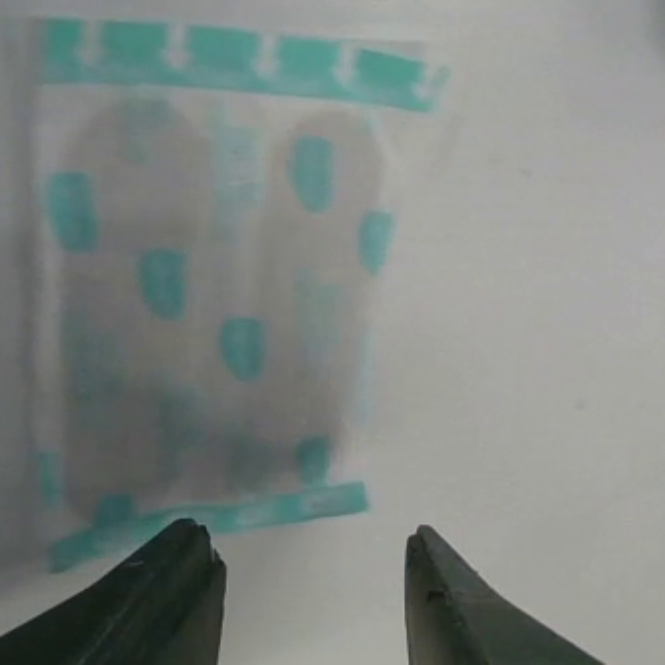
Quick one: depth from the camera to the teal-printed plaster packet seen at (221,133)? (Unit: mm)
The teal-printed plaster packet seen at (221,133) sits about 131 mm away.
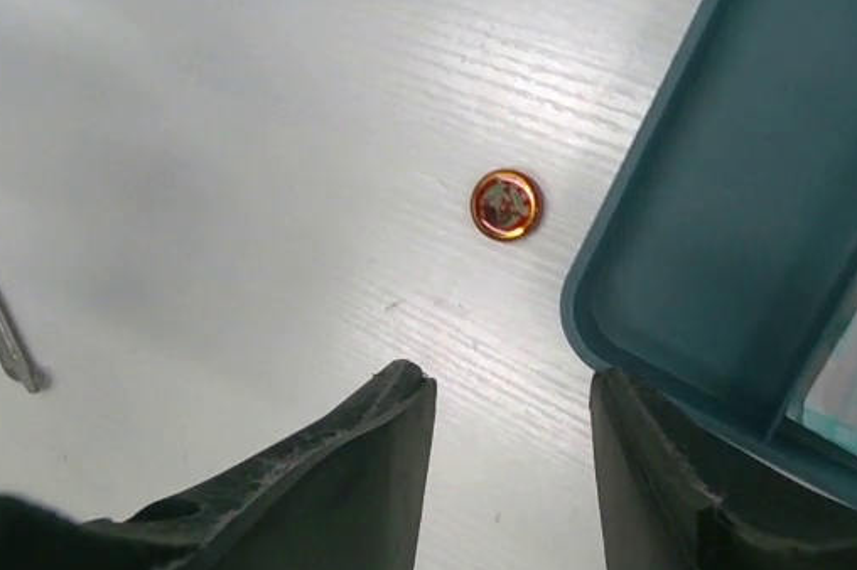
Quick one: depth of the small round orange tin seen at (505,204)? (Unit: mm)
The small round orange tin seen at (505,204) sits about 262 mm away.
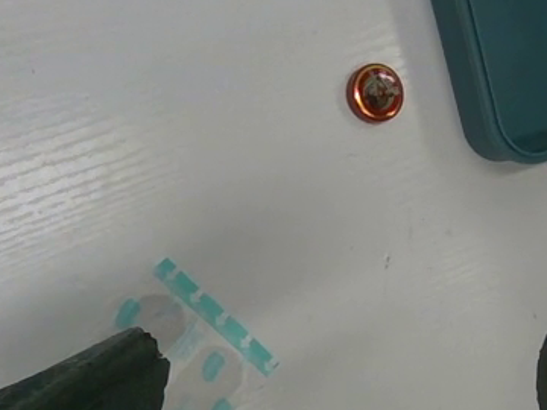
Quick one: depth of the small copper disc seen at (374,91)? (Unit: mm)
The small copper disc seen at (374,91) sits about 292 mm away.
